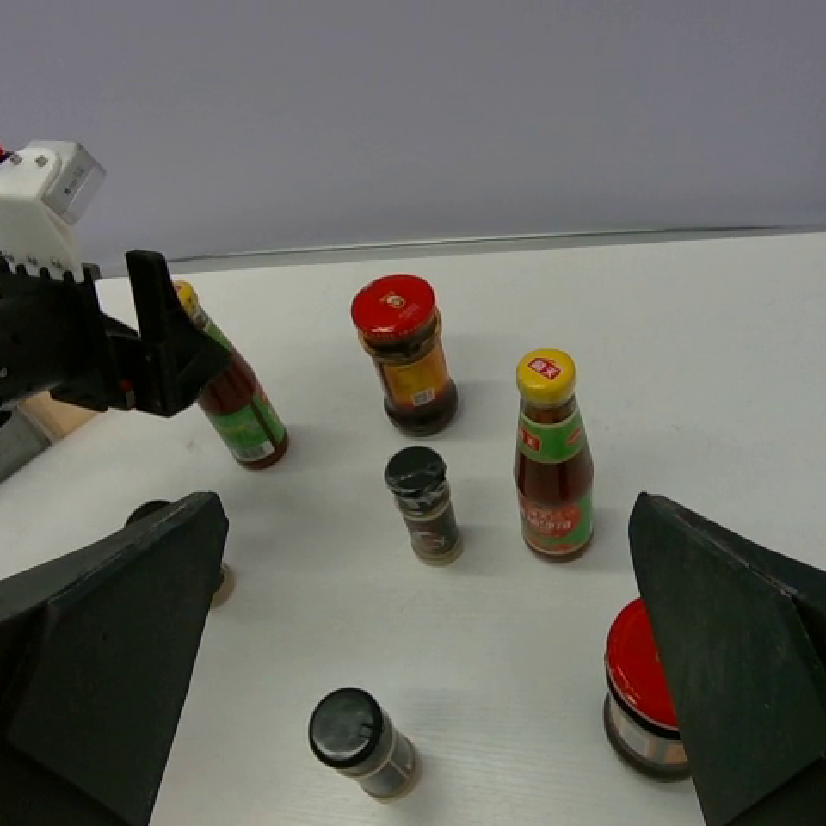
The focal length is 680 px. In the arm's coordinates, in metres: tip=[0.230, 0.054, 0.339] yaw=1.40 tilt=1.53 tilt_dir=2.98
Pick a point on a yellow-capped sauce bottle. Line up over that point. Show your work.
Yellow-capped sauce bottle: at (553, 472)
Spot straight below the gripper: (530, 788)
Error right in the image ≈ 0.036 m
Error up in the image ≈ 0.154 m
Image right, in the arm's axes = (cos(yaw), sin(yaw)) = (cos(1.40), sin(1.40)) = (0.170, 0.985)
Image up, in the arm's axes = (-sin(yaw), cos(yaw)) = (-0.985, 0.170)
Move = error right × image right + error up × image up = 0.036 × (0.170, 0.985) + 0.154 × (-0.985, 0.170) = (-0.146, 0.062) m
New position = tip + move = (0.230, 0.054) + (-0.146, 0.062) = (0.084, 0.116) m
Distance to move = √((-0.146)² + 0.062²) = 0.159 m
Lined up before moving (within 0.02 m)? 0.159 ≥ 0.02, so no
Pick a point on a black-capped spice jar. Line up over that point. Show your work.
Black-capped spice jar: at (415, 474)
Spot straight below the gripper: (530, 788)
Error right in the image ≈ -0.053 m
Error up in the image ≈ 0.170 m
Image right, in the arm's axes = (cos(yaw), sin(yaw)) = (cos(1.40), sin(1.40)) = (0.170, 0.985)
Image up, in the arm's axes = (-sin(yaw), cos(yaw)) = (-0.985, 0.170)
Move = error right × image right + error up × image up = -0.053 × (0.170, 0.985) + 0.170 × (-0.985, 0.170) = (-0.176, -0.023) m
New position = tip + move = (0.230, 0.054) + (-0.176, -0.023) = (0.054, 0.031) m
Distance to move = √((-0.176)² + (-0.023)²) = 0.177 m
Lined up before moving (within 0.02 m)? 0.177 ≥ 0.02, so no
